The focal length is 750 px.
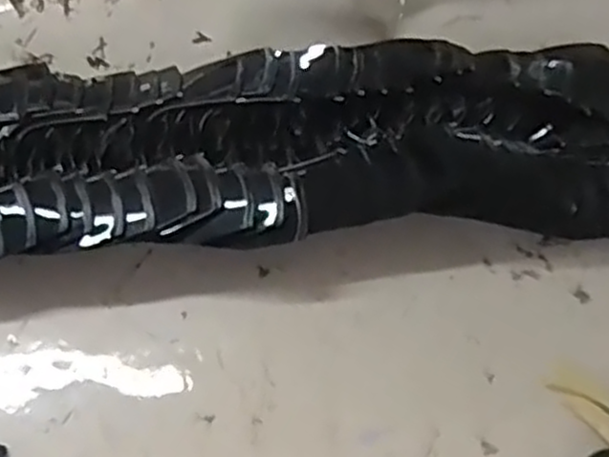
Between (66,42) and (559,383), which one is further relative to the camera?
(66,42)

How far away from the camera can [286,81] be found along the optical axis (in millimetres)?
640

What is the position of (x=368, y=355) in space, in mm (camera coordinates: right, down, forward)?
(48, 103, 609)

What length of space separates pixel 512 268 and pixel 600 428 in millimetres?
146

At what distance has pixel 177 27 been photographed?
703 mm

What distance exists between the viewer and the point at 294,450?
565 millimetres

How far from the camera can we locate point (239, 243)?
584 millimetres

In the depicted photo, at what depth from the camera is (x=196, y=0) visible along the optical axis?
70.1cm

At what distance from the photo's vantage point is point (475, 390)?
60.2 centimetres

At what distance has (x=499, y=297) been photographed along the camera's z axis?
0.645 meters

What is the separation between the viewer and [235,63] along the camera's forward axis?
66.0 centimetres

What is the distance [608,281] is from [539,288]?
0.196 ft

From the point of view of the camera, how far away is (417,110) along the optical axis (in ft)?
2.210

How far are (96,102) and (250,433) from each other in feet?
1.008

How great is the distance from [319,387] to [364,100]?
0.239 metres

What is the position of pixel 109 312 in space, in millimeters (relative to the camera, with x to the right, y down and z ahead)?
(-166, 71, 611)

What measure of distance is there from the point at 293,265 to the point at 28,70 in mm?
283

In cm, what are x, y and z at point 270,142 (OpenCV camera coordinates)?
(-3.2, -6.9, 62.9)

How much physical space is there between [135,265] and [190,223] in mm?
92
